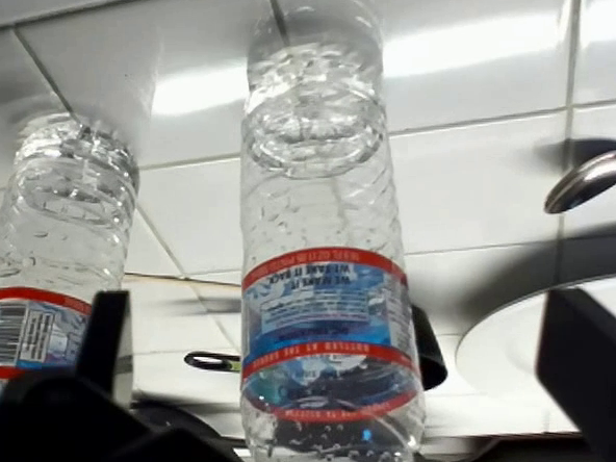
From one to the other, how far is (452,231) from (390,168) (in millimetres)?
139

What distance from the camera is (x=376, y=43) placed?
325 millimetres

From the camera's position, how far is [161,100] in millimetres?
355

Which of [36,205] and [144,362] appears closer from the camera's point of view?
[36,205]

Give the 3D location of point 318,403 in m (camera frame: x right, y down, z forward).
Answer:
(0.003, 0.055, 0.246)

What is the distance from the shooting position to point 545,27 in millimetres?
317

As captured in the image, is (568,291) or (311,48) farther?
(311,48)

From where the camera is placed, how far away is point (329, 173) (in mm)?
294

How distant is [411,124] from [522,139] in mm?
52

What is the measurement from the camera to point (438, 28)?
12.53 inches

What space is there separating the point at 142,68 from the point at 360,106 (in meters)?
0.100

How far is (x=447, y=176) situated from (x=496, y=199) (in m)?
0.034

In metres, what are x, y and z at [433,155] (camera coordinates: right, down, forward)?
(0.060, -0.037, 0.387)

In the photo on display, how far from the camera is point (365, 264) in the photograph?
273mm

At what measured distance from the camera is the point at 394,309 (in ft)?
0.889

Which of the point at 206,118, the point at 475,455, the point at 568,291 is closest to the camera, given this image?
the point at 568,291

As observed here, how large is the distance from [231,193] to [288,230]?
140 mm

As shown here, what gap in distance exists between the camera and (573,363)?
0.156 meters

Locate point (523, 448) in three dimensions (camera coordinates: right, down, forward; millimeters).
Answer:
(184, 189, 700)

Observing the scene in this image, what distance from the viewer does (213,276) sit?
19.34 inches

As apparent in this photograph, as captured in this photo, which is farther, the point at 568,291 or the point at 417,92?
the point at 417,92

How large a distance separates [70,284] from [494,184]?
0.219 meters

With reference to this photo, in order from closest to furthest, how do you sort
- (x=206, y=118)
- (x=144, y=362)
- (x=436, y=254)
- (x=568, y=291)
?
(x=568, y=291)
(x=206, y=118)
(x=436, y=254)
(x=144, y=362)
